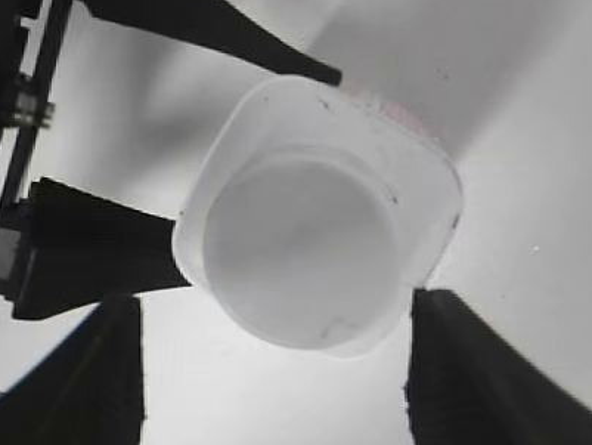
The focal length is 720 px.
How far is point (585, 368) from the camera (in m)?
0.26
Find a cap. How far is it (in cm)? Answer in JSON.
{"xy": [303, 243], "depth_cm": 13.7}
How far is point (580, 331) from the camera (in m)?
0.26
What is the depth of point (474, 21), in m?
0.25
